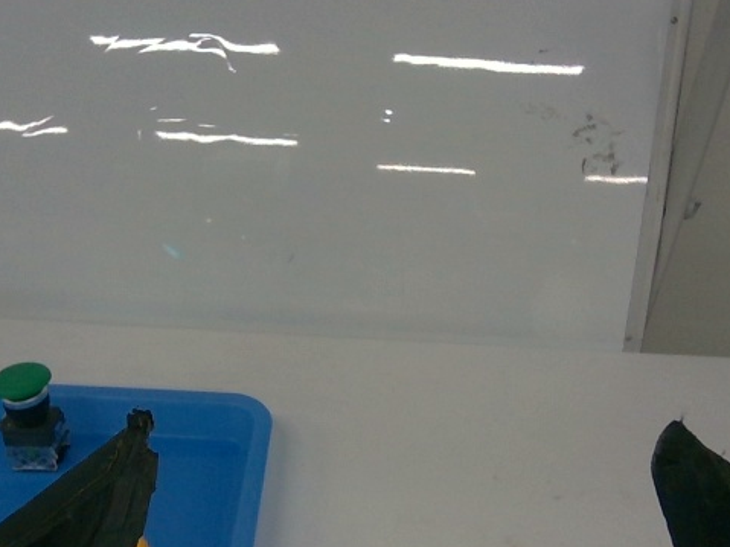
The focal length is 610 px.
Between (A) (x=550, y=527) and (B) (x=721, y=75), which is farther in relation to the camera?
(B) (x=721, y=75)

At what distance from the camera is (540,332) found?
646 millimetres

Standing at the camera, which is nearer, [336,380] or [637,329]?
[336,380]

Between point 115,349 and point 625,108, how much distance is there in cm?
54.4

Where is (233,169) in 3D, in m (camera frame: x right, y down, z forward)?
(-0.129, -0.101, 0.609)

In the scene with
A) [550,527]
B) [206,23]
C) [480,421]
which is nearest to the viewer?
[550,527]

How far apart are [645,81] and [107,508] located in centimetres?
65.4

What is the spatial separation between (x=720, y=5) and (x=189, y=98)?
0.485 metres

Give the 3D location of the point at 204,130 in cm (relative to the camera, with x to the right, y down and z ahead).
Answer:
(-15.6, -13.9, 60.4)

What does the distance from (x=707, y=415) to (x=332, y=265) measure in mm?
370

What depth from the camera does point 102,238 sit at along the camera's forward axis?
61.7cm

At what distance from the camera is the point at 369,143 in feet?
2.005

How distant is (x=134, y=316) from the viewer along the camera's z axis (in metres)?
0.631

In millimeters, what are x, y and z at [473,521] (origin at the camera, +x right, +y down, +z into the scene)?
(75, 174, 422)

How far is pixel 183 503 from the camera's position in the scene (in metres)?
0.407

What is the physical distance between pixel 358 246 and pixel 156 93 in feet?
0.802

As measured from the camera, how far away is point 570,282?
0.640 m

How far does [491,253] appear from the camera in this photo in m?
0.632

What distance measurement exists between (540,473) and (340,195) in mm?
316

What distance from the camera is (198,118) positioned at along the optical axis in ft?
1.975

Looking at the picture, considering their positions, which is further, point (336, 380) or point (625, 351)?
point (625, 351)

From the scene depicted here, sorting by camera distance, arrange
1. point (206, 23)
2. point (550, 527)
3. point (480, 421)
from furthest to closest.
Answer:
point (206, 23)
point (480, 421)
point (550, 527)

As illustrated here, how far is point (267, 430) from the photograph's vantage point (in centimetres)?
44.0
